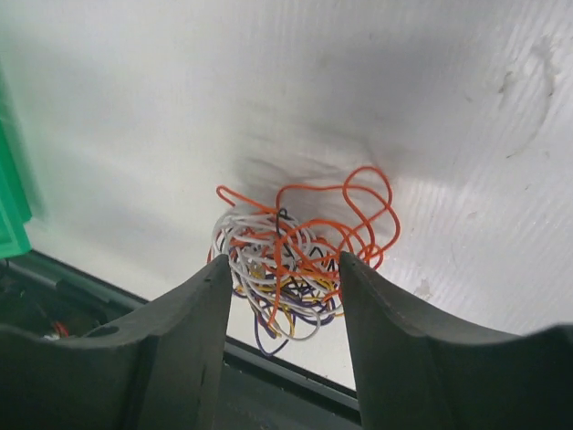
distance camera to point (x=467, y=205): 172 mm
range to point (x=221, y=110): 199 mm
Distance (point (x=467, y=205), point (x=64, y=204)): 307 mm
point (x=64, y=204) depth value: 302 mm
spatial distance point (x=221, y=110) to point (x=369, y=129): 83 mm
